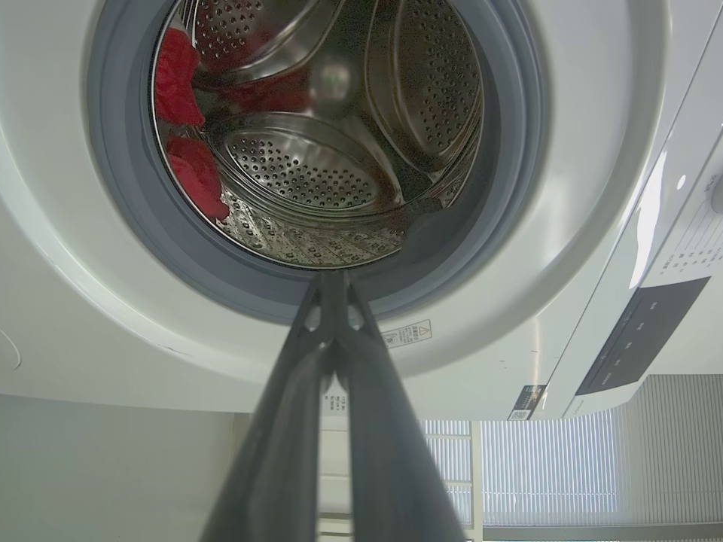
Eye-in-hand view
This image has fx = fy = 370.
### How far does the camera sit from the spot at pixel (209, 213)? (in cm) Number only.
46.0

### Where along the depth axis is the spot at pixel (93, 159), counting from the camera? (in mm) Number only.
284

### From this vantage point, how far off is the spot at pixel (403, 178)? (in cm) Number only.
70.3

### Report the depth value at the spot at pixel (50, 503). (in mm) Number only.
587

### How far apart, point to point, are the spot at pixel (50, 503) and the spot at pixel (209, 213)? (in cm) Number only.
59.2

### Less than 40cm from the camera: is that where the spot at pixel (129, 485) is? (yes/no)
no

